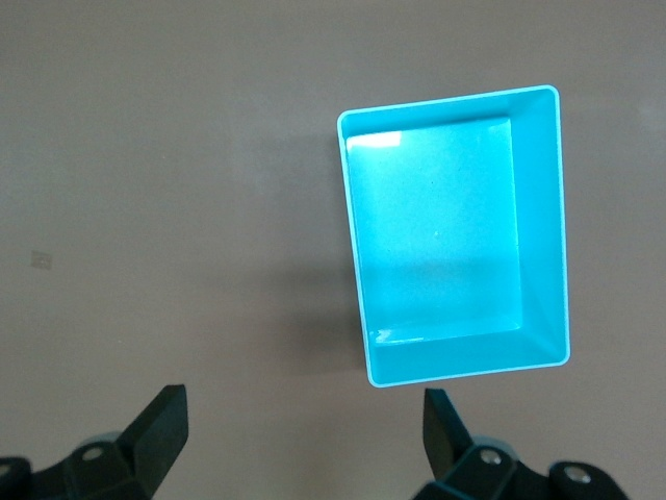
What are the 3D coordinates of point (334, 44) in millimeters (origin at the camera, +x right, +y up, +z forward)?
(-1, 269, 519)

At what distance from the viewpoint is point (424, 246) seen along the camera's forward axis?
0.56m

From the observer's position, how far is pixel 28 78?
52.6 cm

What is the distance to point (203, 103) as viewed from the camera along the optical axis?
1.740ft

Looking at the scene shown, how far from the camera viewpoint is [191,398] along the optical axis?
590mm

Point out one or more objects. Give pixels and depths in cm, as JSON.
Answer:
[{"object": "blue box", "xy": [454, 239], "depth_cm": 55.6}]

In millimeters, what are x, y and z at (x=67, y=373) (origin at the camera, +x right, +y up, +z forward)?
(-394, -179, 585)

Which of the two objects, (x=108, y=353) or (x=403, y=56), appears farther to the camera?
(x=108, y=353)

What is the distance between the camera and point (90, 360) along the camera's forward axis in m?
0.58

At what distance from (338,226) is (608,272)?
1.263ft

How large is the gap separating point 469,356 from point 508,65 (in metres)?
0.38

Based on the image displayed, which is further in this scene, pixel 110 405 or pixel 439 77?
pixel 110 405

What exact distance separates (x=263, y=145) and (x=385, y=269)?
0.24 meters

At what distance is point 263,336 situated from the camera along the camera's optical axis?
22.67 inches

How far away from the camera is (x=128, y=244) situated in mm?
557

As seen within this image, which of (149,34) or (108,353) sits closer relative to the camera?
(149,34)

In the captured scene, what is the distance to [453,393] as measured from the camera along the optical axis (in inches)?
23.13

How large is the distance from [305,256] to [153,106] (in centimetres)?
28.4
